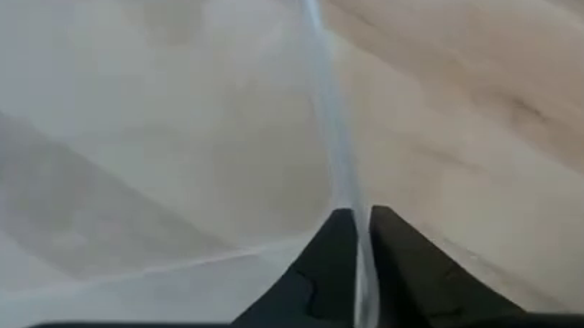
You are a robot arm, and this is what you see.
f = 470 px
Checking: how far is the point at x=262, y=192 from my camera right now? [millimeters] 181
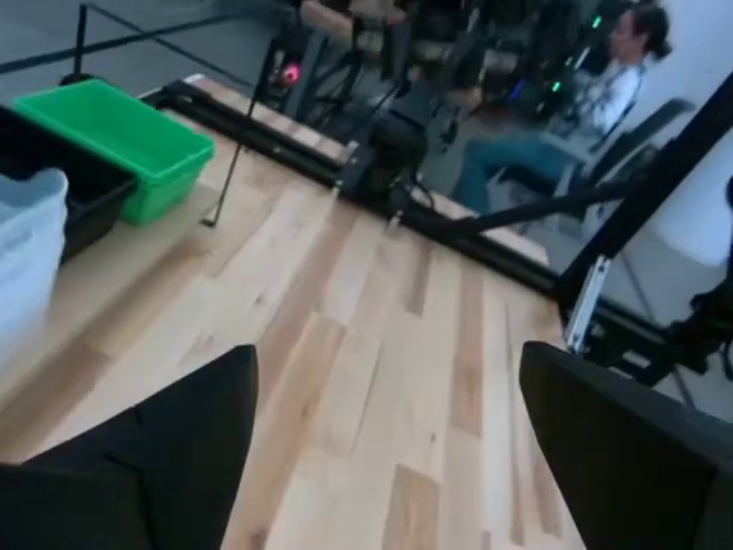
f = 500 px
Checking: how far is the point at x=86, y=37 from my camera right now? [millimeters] 2734
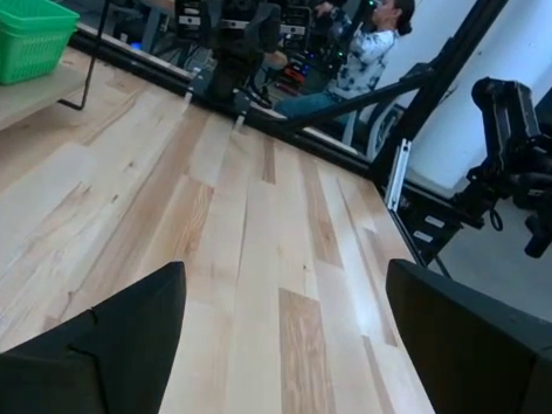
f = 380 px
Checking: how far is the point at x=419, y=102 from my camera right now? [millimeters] 753
